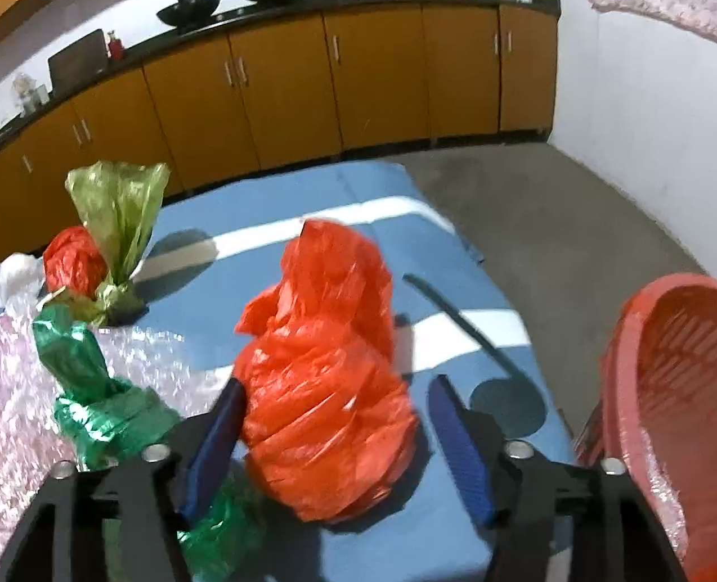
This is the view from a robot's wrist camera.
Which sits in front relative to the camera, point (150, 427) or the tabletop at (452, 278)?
point (150, 427)

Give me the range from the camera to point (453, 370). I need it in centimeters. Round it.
around 16 cm

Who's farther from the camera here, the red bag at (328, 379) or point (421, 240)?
point (421, 240)

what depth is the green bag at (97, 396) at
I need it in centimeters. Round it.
around 9 cm

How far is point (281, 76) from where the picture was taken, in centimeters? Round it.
around 119 cm

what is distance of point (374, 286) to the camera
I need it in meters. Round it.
around 0.13 m

